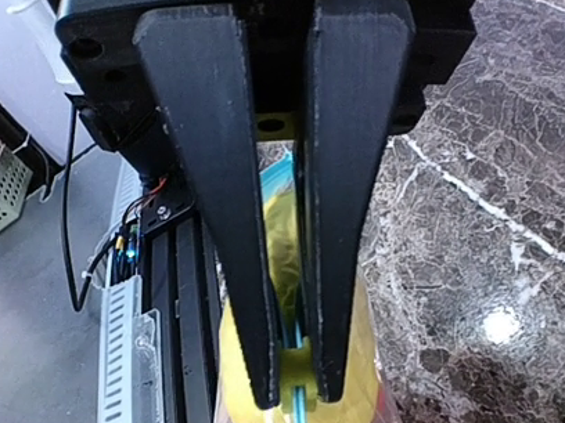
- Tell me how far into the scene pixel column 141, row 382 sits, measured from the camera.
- 338 mm
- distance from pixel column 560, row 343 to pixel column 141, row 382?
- 290 mm
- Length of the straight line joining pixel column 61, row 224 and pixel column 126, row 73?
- 542 mm
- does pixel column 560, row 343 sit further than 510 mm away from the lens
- no
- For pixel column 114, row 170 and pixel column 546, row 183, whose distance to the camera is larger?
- pixel column 114, row 170
